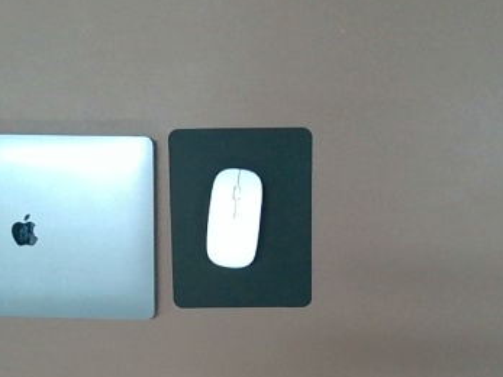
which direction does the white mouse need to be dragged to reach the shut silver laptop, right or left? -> left
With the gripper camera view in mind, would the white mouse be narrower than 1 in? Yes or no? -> no
